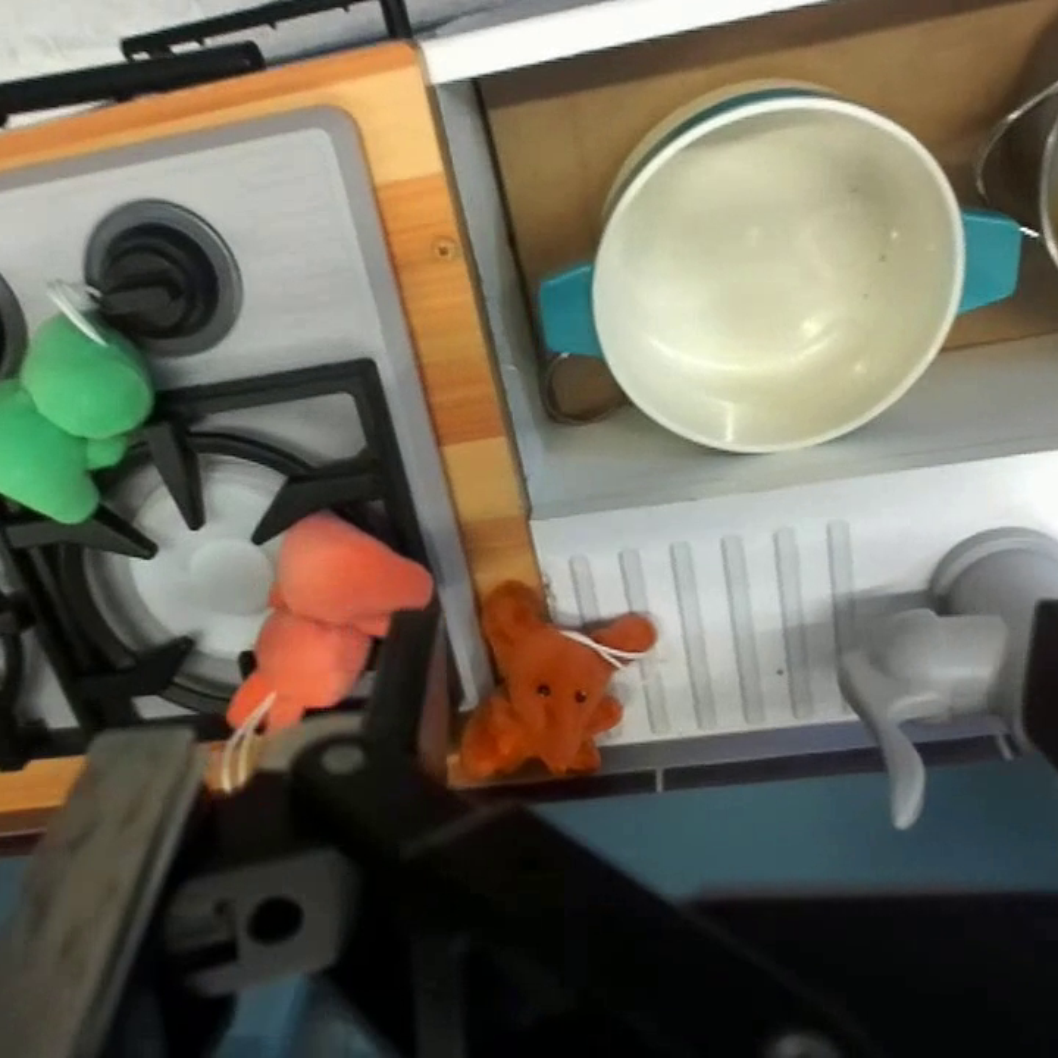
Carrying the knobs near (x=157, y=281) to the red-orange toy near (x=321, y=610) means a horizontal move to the right in the frame.
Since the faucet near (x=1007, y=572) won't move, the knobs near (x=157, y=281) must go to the right in the image to meet it.
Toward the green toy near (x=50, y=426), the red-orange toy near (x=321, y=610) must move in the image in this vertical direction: up.
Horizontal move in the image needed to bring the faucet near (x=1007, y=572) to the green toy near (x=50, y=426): left.
